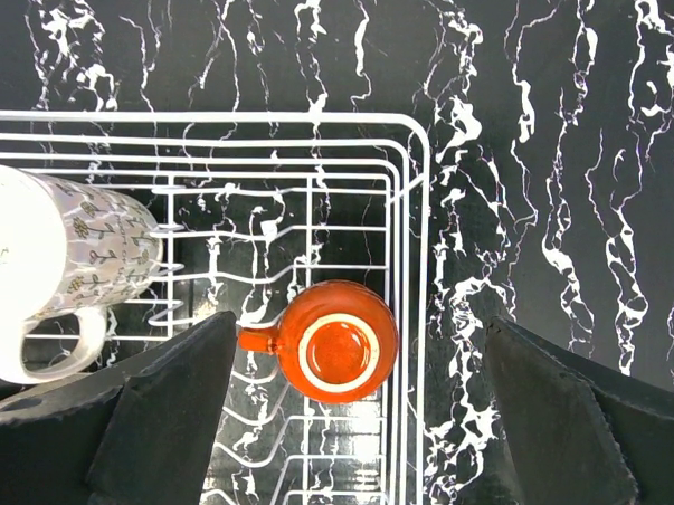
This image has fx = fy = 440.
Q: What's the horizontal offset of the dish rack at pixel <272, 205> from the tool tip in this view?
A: left: 73 mm
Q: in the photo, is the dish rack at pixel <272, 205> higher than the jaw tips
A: yes
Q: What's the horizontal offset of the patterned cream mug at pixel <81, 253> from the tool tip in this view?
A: left: 152 mm
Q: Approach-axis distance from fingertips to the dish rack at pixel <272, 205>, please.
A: 197 mm
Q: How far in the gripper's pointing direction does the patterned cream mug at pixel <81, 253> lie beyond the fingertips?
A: 79 mm
